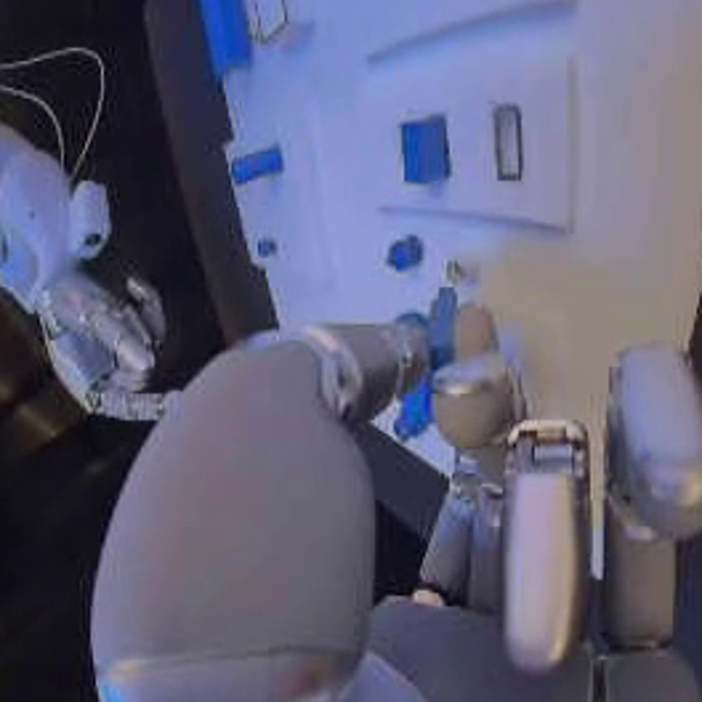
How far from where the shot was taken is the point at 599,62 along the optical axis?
0.293 feet

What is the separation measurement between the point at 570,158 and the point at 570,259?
0.033m

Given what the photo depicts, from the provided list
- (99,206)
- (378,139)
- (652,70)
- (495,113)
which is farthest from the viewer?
(99,206)

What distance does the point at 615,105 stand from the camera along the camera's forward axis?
0.091 metres

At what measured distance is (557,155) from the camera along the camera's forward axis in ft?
0.366

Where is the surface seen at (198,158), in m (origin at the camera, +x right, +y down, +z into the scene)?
(-0.212, -0.212, 0.456)

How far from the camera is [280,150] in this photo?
0.837 ft

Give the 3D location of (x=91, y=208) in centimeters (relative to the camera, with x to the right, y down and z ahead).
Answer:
(-24.9, -11.2, 29.4)

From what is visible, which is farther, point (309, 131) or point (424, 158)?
point (309, 131)

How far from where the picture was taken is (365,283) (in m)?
0.251

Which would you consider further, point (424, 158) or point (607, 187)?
point (424, 158)

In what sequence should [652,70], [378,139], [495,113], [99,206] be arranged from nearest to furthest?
[652,70] → [495,113] → [378,139] → [99,206]

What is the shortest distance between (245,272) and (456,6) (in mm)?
385

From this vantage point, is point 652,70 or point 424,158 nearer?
point 652,70

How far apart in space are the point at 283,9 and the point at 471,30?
0.391 feet

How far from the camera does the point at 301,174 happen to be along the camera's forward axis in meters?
0.249

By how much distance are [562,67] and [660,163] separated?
43mm

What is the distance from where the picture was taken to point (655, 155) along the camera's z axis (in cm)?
8.6

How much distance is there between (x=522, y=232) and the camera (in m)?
0.140

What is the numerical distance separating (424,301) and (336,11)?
0.472 ft

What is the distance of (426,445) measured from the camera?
0.264 meters

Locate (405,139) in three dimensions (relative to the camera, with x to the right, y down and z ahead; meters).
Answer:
(0.021, -0.072, 0.143)
